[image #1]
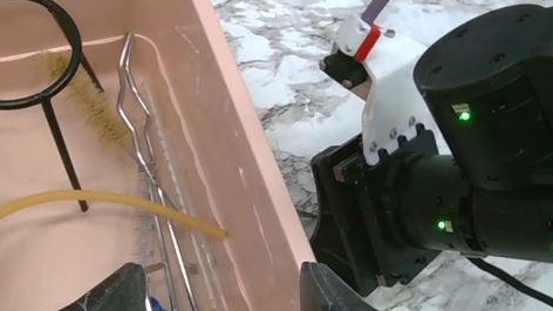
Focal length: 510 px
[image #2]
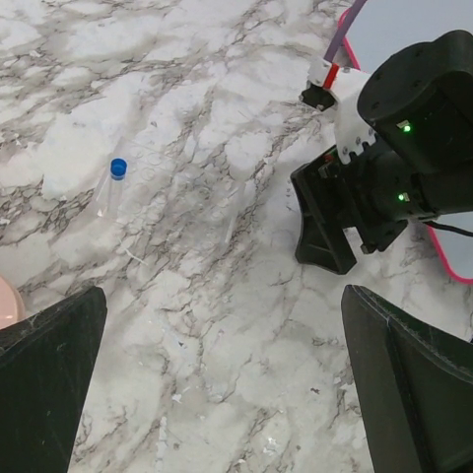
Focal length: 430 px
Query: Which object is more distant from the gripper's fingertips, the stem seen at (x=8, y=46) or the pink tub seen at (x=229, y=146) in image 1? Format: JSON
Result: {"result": "stem"}
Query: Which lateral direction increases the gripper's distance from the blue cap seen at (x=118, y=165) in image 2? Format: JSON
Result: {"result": "right"}
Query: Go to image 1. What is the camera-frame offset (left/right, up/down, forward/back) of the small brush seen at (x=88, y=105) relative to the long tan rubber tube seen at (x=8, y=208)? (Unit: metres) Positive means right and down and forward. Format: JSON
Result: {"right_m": 0.039, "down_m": -0.078, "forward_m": 0.046}
